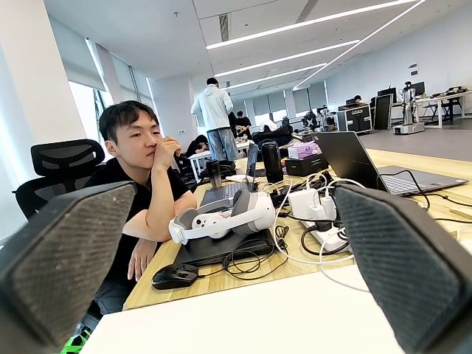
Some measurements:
[request] Hey, how wide's the black mouse?
[reply] 0.052 metres
[request] Okay, and how long is the black mouse?
[reply] 0.101 metres
